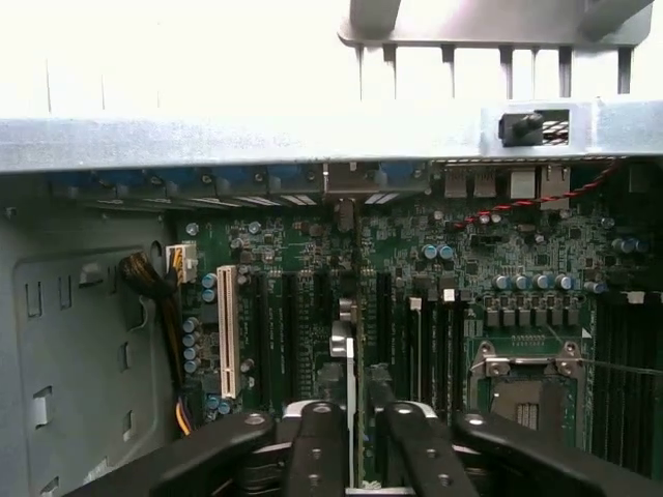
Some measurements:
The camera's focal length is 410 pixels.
distance camera the glossy green motherboard at (466, 268)
around 265 mm
I need to know: is the spot at pixel (450, 408) nearer the camera than the spot at pixel (40, 293) is? (yes/no)
no
The spot at pixel (238, 216) — depth?
around 270 mm
